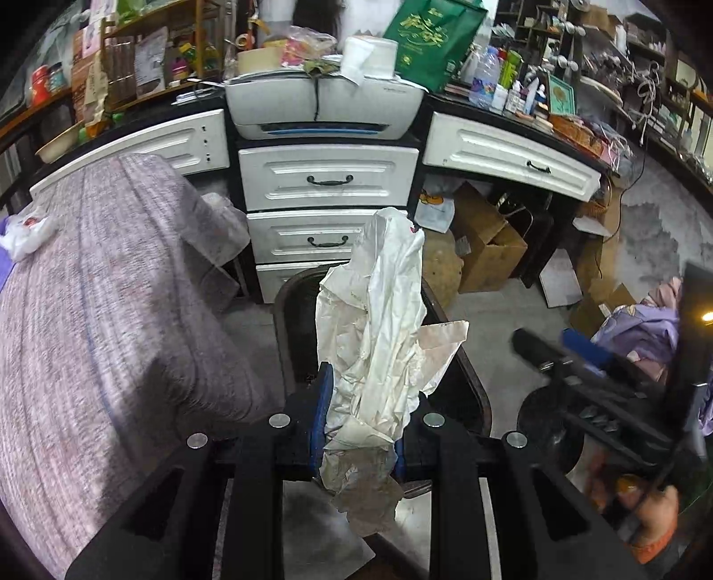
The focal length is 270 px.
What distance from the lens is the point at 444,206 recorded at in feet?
2.986

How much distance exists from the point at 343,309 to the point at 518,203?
1175mm

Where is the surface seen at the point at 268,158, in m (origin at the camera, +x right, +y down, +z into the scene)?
(-0.204, -0.322, 0.541)

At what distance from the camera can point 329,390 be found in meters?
0.097

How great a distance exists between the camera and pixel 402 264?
0.365 ft

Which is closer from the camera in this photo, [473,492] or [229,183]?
[473,492]

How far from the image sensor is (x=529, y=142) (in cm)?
57.3

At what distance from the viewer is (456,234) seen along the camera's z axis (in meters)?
1.056

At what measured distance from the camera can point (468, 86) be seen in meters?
0.606

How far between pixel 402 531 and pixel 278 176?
97.3 centimetres

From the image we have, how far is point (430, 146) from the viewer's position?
584 mm

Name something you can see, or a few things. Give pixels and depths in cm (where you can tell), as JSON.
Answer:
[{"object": "crumpled plastic bag", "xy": [379, 339], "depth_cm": 10.1}, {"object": "purple-clothed table", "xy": [89, 312]}]

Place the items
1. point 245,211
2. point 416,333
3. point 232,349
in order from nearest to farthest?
point 416,333 < point 232,349 < point 245,211

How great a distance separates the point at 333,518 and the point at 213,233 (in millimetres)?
723

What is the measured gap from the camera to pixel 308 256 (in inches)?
30.55

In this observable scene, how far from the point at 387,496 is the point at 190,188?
30.8cm

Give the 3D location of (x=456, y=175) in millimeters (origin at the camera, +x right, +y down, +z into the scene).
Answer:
(277, -350, 679)

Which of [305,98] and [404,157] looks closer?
[305,98]
